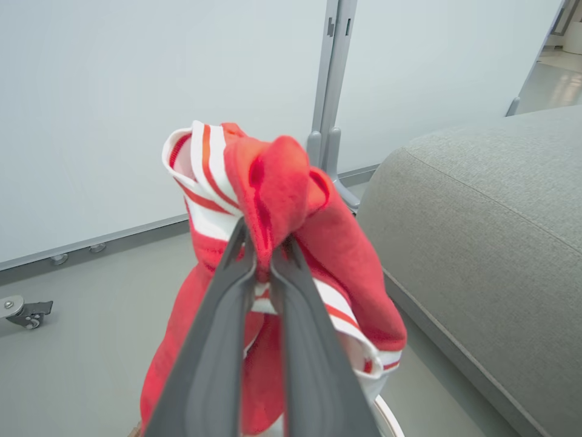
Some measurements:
<question>From where this photo was taken, how far away is pixel (x=481, y=179)? Tell me briefly.</question>
<answer>Its depth is about 45 centimeters.</answer>
<question>From where this photo was taken, how far away is pixel (x=497, y=306)? Tell me briefly.</question>
<answer>Its depth is about 42 centimeters.</answer>
<question>From where this photo was taken, how far away is pixel (x=496, y=295)? Tell me briefly.</question>
<answer>Its depth is about 41 centimeters.</answer>
<question>From where this photo was taken, how far away is pixel (x=359, y=184)? Tell me briefly.</question>
<answer>Its depth is about 101 centimeters.</answer>
<question>From where this photo was taken, how far away is pixel (x=575, y=42)? Tell me briefly.</question>
<answer>Its depth is about 351 centimeters.</answer>
<question>From where this photo was taken, how far away is pixel (x=565, y=362)? Tell me briefly.</question>
<answer>Its depth is about 36 centimeters.</answer>
